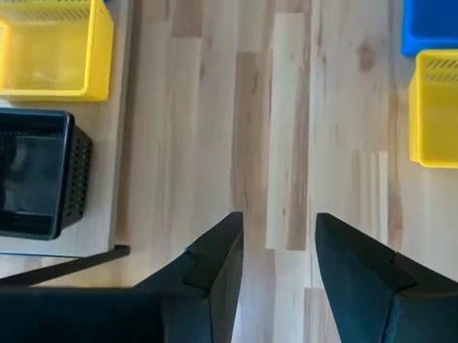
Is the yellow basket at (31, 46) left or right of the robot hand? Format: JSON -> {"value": "left"}
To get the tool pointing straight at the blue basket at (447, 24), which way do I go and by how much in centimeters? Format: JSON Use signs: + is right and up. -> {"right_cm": 21, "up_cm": 10}
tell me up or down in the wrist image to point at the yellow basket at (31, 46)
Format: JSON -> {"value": "up"}
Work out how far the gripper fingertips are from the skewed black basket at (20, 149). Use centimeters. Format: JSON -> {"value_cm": 37}
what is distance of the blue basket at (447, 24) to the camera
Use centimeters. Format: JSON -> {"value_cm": 35}
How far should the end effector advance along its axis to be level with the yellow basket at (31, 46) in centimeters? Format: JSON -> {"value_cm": 29}
